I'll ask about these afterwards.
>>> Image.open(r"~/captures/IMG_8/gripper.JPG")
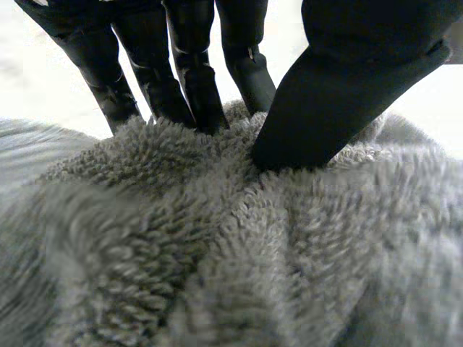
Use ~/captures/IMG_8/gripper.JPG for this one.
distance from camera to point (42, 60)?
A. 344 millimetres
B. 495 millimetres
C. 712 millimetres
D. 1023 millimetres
B
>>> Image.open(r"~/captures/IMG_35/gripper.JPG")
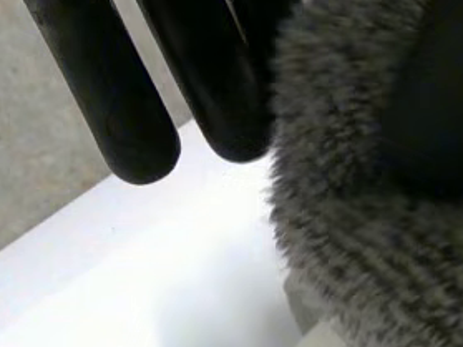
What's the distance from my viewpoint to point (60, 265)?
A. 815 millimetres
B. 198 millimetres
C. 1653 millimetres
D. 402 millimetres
D
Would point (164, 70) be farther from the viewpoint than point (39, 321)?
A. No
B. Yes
B
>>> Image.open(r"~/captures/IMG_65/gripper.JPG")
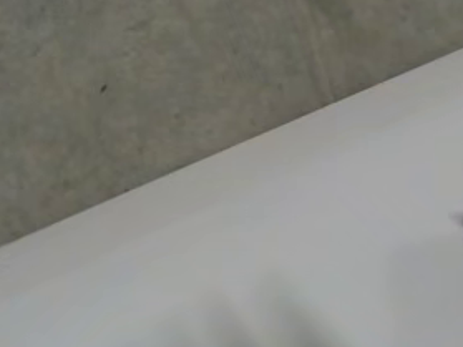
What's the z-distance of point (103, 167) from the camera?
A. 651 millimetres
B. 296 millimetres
A
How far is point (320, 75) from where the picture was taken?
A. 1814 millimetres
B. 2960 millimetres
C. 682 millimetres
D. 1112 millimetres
C
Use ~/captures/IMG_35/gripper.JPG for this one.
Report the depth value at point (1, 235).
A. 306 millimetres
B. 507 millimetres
B
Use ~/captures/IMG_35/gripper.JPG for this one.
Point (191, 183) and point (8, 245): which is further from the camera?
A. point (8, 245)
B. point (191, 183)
A
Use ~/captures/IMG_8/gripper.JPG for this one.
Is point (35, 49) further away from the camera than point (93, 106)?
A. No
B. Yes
A
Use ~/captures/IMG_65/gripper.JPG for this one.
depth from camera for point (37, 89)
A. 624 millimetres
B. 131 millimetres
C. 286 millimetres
A
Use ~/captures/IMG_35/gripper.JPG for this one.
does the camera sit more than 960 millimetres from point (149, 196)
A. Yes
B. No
B
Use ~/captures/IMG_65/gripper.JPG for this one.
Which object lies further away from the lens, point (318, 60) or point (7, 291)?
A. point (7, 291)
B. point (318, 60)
B
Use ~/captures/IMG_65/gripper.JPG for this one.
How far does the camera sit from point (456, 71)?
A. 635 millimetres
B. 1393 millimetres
A
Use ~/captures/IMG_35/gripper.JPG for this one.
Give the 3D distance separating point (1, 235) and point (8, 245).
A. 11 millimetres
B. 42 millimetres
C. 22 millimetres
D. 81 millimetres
A
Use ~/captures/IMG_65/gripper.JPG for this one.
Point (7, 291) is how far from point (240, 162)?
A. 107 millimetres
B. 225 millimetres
B
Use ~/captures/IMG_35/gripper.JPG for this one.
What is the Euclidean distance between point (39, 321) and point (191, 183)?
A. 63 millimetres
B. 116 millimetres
B
